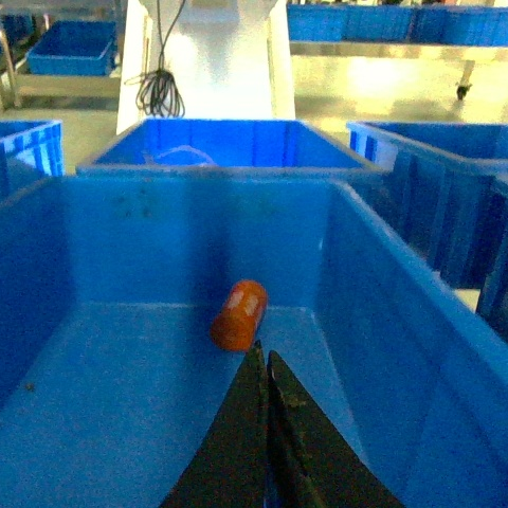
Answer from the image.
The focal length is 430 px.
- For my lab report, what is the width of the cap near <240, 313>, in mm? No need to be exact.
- 39 millimeters
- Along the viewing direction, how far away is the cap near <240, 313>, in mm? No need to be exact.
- 412 millimeters
